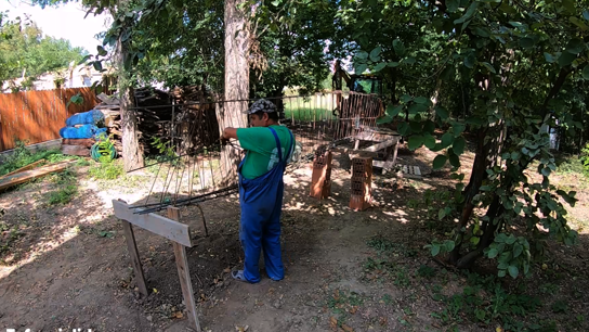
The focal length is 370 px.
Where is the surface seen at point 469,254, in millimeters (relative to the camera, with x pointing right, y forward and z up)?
(1820, 3870, -917)

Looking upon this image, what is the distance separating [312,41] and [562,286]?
10.3 m

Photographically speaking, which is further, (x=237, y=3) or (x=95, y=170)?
(x=95, y=170)

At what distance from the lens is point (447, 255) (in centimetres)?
405

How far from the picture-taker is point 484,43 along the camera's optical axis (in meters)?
2.67

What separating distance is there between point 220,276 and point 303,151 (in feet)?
10.6

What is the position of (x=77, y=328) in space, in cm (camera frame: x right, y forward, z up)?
(-177, 305, -132)

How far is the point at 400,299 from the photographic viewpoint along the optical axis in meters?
3.45

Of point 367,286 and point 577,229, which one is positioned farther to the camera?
point 577,229

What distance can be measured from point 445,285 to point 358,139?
443 cm

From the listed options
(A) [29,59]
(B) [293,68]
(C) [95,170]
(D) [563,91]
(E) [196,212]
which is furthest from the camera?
(A) [29,59]

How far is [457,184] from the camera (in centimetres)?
375

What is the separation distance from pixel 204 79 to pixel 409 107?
8.27m

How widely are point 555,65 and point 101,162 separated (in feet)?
27.8

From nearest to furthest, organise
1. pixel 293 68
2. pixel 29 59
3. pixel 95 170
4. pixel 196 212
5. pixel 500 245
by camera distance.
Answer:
1. pixel 500 245
2. pixel 196 212
3. pixel 95 170
4. pixel 293 68
5. pixel 29 59

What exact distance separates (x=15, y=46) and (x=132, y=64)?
25.2 m

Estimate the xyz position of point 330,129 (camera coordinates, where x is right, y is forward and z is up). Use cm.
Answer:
(75, 770, 75)

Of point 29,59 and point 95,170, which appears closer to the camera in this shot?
point 95,170

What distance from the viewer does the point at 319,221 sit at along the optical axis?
527 cm

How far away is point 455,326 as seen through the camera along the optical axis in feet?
10.3

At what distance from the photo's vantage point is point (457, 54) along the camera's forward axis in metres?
2.55

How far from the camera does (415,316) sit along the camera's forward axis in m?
3.25

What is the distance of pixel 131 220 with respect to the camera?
125 inches
